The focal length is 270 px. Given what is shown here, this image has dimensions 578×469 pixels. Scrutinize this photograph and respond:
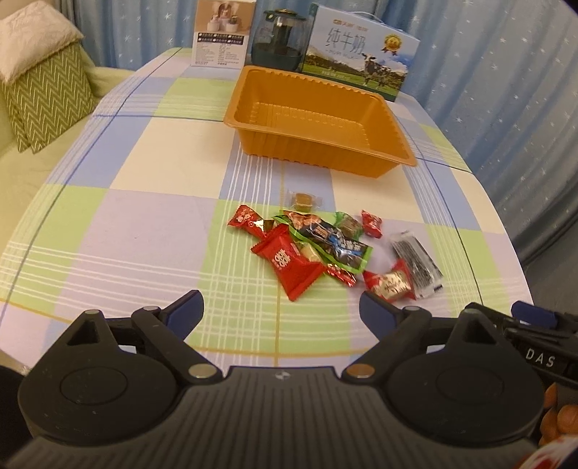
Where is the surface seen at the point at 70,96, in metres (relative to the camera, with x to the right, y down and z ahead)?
(-0.888, -0.553, 0.764)

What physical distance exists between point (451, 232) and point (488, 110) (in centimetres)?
72.3

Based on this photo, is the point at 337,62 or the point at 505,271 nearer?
the point at 505,271

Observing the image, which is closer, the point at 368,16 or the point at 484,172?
the point at 368,16

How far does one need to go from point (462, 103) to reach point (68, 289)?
1.14 meters

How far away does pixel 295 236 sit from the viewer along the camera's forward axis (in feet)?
0.95

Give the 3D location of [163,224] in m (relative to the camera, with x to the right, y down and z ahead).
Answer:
(-0.133, -0.005, 0.282)

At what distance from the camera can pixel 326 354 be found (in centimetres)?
23.1

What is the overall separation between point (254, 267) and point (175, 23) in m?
1.07

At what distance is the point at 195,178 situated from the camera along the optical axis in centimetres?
33.2

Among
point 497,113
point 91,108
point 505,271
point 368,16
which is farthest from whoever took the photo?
point 91,108

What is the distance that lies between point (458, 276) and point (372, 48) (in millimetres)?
562

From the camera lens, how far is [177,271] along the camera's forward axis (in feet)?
0.83

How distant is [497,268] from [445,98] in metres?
0.69

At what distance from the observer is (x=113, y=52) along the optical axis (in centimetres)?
92.8

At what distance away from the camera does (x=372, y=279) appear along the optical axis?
26.5 centimetres

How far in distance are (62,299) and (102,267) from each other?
0.06 m

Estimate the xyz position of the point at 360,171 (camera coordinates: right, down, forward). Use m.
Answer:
(0.119, -0.086, 0.390)

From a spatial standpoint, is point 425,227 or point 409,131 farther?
point 409,131

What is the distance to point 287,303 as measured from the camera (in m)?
0.26

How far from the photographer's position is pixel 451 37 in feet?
1.90

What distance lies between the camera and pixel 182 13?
0.75 metres

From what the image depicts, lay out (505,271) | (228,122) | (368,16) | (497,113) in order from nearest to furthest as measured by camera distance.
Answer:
(228,122)
(505,271)
(368,16)
(497,113)
